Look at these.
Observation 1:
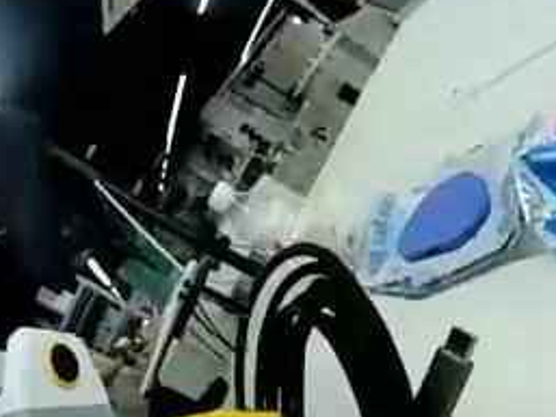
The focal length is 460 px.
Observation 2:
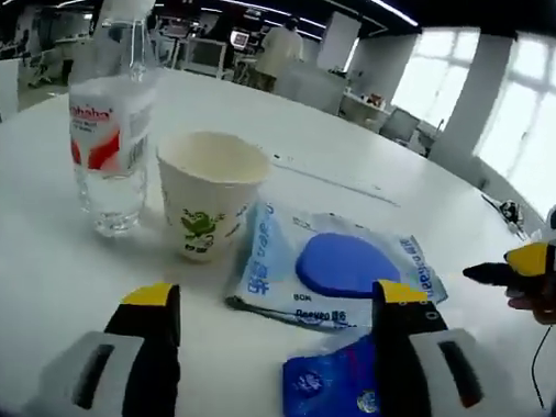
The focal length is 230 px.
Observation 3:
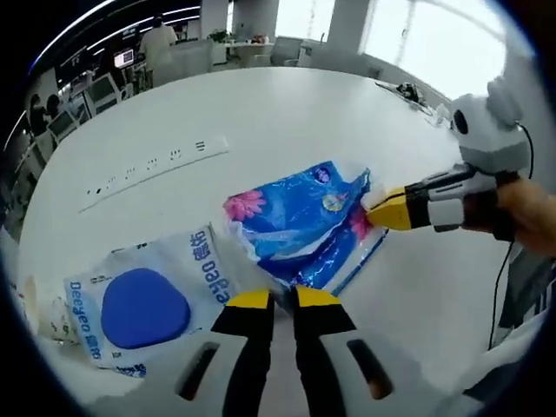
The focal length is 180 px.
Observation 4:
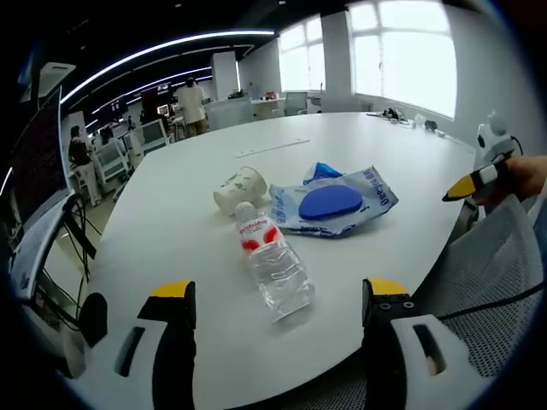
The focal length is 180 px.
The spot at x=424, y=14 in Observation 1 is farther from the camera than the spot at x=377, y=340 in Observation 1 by 84 cm.
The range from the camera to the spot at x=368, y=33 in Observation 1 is 367 cm.
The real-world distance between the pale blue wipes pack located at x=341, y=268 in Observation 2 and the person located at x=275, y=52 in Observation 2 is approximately 256 cm.
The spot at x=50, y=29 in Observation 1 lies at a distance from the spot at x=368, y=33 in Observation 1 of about 266 cm.
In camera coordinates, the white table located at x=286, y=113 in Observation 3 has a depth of 35 cm.
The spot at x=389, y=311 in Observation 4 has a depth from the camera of 6 cm.
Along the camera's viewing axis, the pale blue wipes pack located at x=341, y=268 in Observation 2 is 20 cm out.
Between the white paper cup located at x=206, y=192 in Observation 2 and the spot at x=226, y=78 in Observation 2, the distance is 255 cm.
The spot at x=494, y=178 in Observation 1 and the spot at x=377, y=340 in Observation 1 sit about 23 cm from each other.
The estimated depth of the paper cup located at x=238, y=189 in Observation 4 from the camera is 30 cm.
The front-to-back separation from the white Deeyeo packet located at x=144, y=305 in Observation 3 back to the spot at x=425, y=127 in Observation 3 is 40 cm.
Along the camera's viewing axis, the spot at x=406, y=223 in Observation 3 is 13 cm out.
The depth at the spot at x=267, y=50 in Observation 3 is 215 cm.
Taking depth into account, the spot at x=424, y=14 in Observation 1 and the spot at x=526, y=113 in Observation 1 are 75 cm apart.
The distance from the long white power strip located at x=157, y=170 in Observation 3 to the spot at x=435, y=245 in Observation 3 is 42 cm.
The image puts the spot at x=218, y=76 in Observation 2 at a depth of 208 cm.
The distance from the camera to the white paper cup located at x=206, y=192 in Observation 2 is 12 cm.
